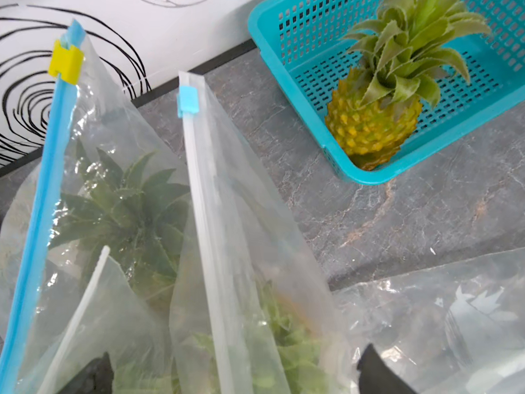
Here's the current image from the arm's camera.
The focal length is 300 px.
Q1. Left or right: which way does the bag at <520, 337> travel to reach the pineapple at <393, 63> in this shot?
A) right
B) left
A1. B)

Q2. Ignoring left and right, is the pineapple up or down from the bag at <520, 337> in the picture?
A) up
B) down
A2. A)

